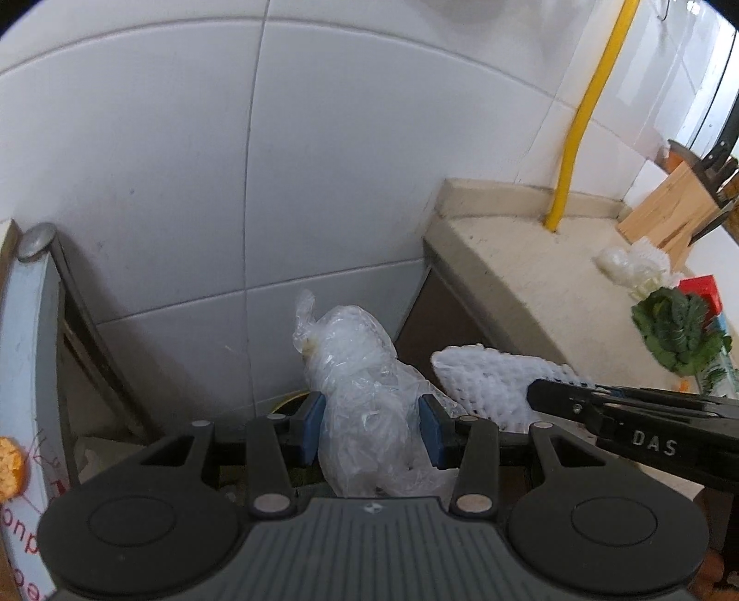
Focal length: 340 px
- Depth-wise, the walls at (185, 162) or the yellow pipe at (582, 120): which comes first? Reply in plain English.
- The walls sits closer.
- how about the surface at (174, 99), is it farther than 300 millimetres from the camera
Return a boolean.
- false
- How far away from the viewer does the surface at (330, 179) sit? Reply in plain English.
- I'd say 270 millimetres.
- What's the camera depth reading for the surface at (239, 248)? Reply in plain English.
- 277 millimetres, roughly.
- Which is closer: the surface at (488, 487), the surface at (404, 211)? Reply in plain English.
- The surface at (488, 487) is nearer the lens.
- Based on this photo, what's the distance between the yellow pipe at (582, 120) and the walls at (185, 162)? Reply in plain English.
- Estimated: 442 millimetres.
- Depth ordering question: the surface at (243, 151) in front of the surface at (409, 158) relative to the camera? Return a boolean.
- true
